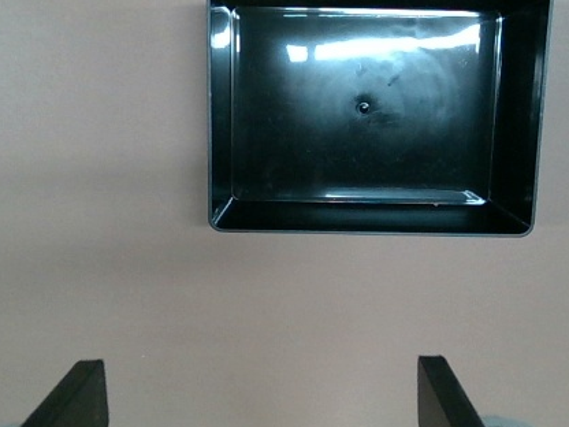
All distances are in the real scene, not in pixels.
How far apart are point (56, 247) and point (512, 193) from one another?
53.0cm

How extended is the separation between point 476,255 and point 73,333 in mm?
504

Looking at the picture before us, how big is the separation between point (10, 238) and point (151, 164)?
199 mm

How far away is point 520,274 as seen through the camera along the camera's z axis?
2.077ft

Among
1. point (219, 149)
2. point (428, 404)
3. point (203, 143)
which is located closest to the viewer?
point (428, 404)

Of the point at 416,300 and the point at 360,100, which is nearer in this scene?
the point at 360,100

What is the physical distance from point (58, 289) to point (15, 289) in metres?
0.053

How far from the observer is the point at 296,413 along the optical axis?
27.09 inches

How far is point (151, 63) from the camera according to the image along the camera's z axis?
1.942 ft

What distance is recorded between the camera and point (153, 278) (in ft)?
2.142

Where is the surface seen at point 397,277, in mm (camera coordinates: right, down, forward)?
(136, 76, 641)

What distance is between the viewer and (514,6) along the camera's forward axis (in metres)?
0.527

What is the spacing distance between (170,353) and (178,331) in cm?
3.2

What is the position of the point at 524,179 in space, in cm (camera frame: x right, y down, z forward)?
(24.5, -3.4, 53.2)

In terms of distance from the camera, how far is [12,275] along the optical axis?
2.165ft

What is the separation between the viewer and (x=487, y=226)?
54.8cm

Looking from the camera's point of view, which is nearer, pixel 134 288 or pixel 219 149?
pixel 219 149

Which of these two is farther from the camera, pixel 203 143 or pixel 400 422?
pixel 400 422

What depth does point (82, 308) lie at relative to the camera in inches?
26.22

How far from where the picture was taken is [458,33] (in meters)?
0.571

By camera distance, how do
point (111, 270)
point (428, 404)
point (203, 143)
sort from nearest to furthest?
point (428, 404) < point (203, 143) < point (111, 270)

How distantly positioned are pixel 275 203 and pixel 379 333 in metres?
0.206

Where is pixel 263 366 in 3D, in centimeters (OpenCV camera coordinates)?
(-2.6, 18.9, 67.4)
